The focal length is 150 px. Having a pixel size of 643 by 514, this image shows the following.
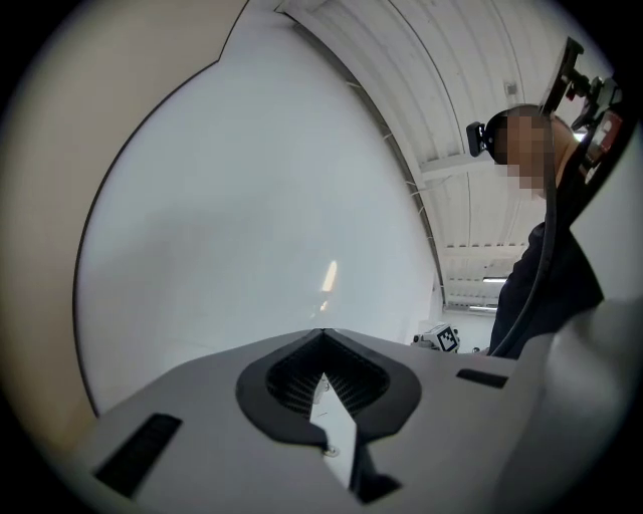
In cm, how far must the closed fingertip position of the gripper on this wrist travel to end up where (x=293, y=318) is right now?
46.0

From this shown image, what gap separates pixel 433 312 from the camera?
3586 mm

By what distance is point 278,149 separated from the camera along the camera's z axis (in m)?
0.492

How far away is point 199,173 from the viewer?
0.320 m

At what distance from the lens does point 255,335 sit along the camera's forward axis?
0.422m

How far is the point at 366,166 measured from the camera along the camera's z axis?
0.930 meters

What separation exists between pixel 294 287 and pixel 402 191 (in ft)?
5.158

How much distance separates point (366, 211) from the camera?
886 mm

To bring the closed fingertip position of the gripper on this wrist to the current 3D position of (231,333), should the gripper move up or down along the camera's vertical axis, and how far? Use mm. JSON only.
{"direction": "down", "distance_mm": 173}

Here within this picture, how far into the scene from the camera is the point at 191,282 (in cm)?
31.4

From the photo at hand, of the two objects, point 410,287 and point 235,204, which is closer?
point 235,204

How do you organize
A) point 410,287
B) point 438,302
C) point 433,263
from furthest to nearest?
point 438,302 > point 433,263 > point 410,287

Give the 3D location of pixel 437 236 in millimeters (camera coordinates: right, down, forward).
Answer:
(1944, -323, 2182)

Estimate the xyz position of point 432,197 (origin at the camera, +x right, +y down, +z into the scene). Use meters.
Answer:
(1.564, -0.826, 1.791)

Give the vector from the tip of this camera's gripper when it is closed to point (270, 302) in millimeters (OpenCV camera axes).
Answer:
(-172, 99, 356)

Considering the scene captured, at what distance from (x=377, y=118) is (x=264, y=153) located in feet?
4.673

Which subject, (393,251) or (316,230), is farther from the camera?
(393,251)

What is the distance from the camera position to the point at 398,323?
1.257 m

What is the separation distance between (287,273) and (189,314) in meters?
0.320

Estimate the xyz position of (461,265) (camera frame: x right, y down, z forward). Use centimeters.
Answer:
(337.6, 24.0, 289.9)

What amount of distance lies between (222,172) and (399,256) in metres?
1.356

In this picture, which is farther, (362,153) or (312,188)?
(362,153)

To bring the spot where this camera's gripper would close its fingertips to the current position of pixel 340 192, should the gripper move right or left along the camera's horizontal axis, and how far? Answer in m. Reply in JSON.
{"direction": "right", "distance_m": 0.084}

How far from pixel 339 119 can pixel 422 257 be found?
2054 mm

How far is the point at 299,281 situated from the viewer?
1.794 ft

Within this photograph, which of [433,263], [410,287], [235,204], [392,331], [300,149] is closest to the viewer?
[235,204]

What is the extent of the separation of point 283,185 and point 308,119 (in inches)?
16.62
